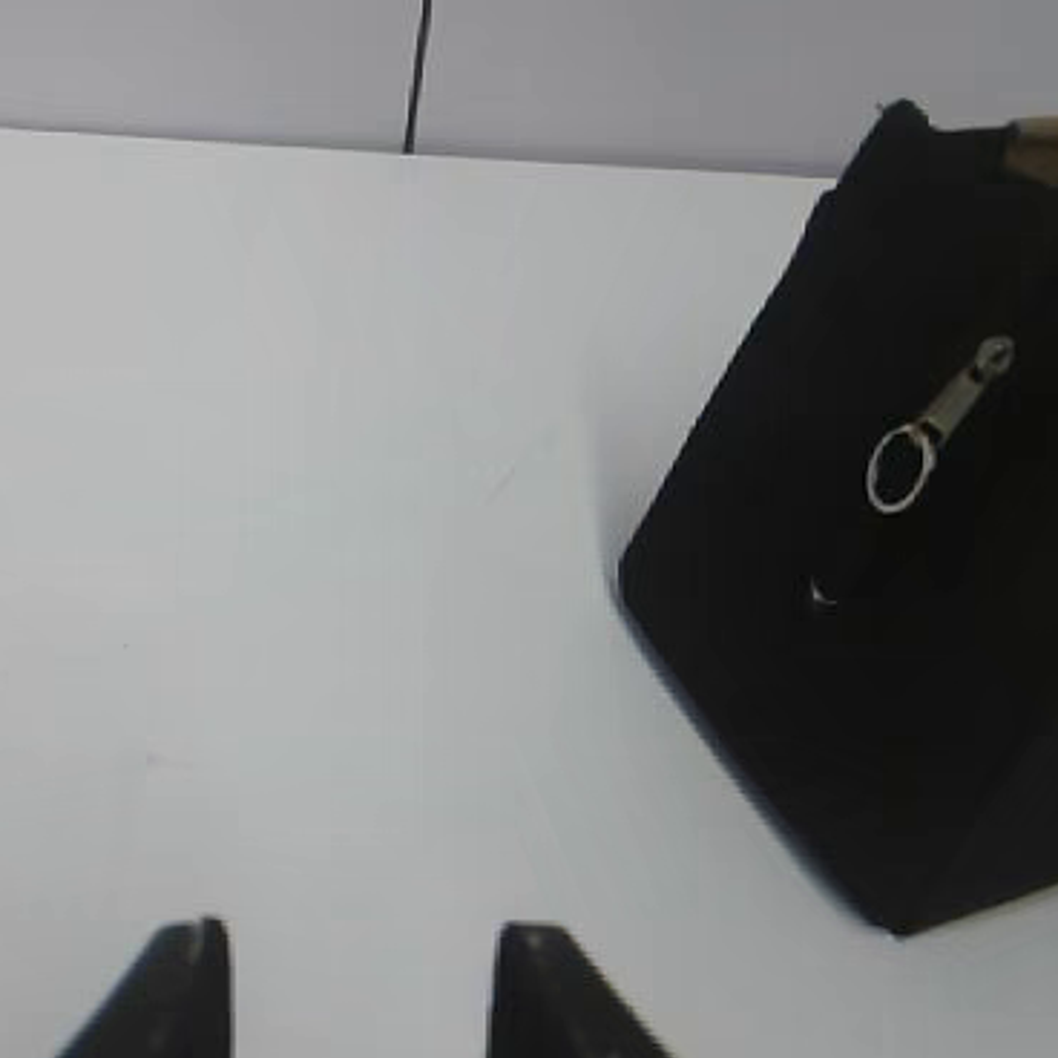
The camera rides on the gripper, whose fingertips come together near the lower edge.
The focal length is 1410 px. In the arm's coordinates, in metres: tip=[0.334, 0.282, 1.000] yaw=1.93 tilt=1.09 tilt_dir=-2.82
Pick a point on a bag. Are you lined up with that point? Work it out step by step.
Bag: pixel (915, 573)
Spot straight below the gripper: below the image
Offset right in the image ≈ 0.144 m
Offset up in the image ≈ 0.187 m
Image right, in the arm's axes = (cos(yaw), sin(yaw)) = (cos(1.93), sin(1.93)) = (-0.352, 0.936)
Image up, in the arm's axes = (-sin(yaw), cos(yaw)) = (-0.936, -0.352)
Move = offset right × image right + offset up × image up = 0.144 × (-0.352, 0.936) + 0.187 × (-0.936, -0.352) = (-0.226, 0.069) m
Target = tip + move = (0.334, 0.282) + (-0.226, 0.069) = (0.108, 0.351) m
Distance to move = √((-0.226)² + 0.069²) = 0.236 m
Lined up (within 0.02 m)? 0.236 ≥ 0.02, so no
